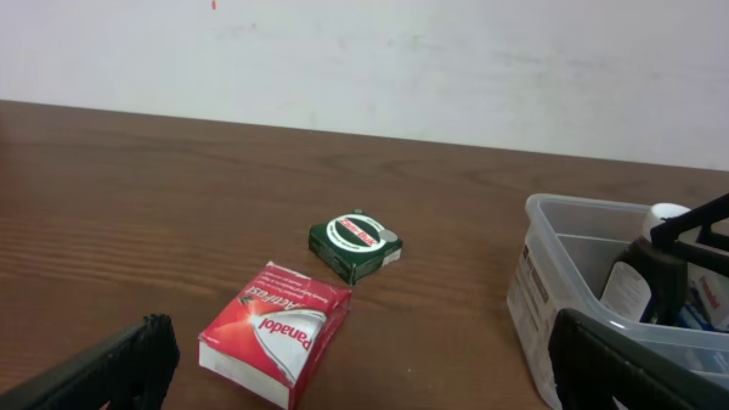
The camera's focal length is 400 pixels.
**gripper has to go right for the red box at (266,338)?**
no

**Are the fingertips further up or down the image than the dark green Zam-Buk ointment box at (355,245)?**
down

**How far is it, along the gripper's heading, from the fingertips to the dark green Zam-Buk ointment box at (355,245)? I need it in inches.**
8.7 inches

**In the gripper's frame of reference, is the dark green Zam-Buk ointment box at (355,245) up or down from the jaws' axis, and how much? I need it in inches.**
down 4.8 inches

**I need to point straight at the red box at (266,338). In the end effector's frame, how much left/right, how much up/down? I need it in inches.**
left 2.1 inches; down 4.7 inches

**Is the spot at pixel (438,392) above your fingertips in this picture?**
no

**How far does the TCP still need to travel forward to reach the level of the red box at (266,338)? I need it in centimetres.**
11.0 centimetres

